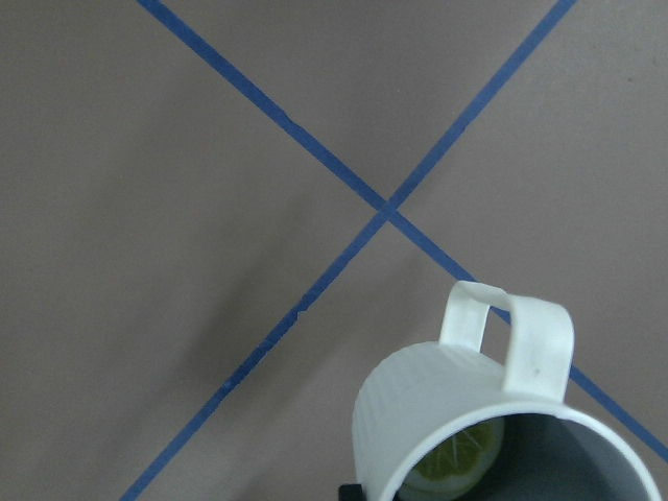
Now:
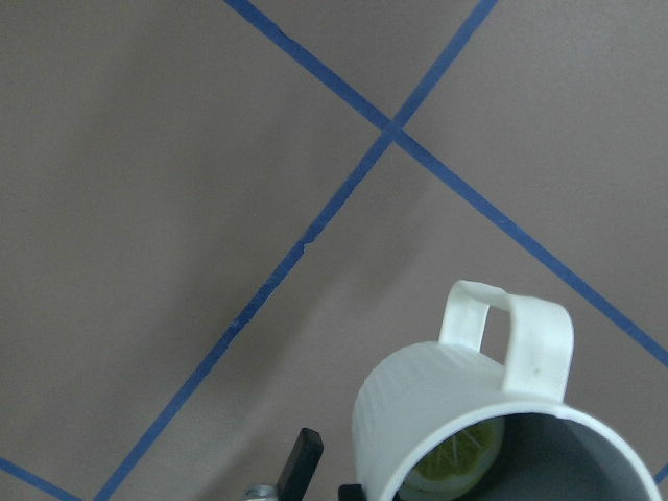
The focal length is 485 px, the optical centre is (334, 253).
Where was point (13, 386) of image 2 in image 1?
[8, 433]
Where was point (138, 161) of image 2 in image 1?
[144, 228]
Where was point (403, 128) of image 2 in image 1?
[397, 209]
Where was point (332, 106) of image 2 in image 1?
[331, 186]
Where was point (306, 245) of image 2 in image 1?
[299, 313]
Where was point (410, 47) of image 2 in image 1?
[408, 135]
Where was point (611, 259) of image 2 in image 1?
[591, 338]
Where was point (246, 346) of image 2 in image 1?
[237, 405]
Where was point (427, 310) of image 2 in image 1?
hidden
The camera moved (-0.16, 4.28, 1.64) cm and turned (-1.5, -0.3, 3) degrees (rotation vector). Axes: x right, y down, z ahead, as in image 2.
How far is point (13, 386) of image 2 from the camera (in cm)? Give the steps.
Same point in image 1: (8, 433)
Lens distortion: small
With the camera's turn undone = (8, 433) rotated by (1.5, 0.3, -3) degrees = (24, 435)
Parallax in y = 435 - 386 = 49 px
Pixels from centre = 435 - 253 = 182 px
Depth = (focal length * move down - pixels from centre * move ahead) / parallax = (485 * 4.28 - 182 * 1.64) / 49 = (2075.8 - 298.48) / 49 = 1777.32 / 49 = 36.3 cm
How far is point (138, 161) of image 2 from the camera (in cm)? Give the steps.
Same point in image 1: (144, 228)
Lens distortion: small
With the camera's turn undone = (144, 228) rotated by (1.5, 0.3, -3) degrees = (145, 225)
Parallax in y = 225 - 161 = 64 px
Pixels from centre = 225 - 253 = -28 px
Depth = (focal length * move down - pixels from centre * move ahead) / parallax = (485 * 4.28 - (-28) * 1.64) / 64 = (2075.8 - (-45.92)) / 64 = 2121.72 / 64 = 33.2 cm
